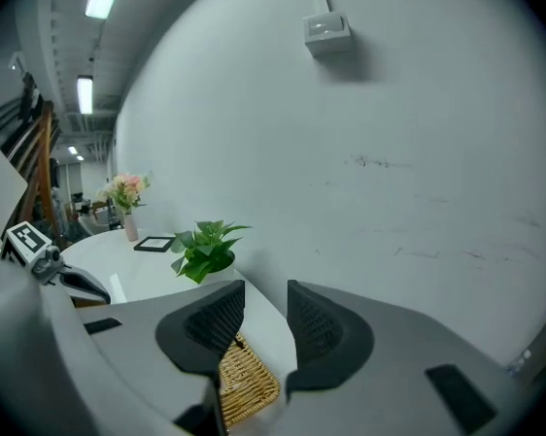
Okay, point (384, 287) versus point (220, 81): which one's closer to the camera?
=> Point (384, 287).
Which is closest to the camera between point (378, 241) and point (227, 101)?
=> Point (378, 241).
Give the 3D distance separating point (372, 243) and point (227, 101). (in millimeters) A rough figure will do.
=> Roughly 501 millimetres.
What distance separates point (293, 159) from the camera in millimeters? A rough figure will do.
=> Roughly 293 millimetres.
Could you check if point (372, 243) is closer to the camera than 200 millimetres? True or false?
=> False.
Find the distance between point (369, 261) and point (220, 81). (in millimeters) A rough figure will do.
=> Roughly 620 millimetres.
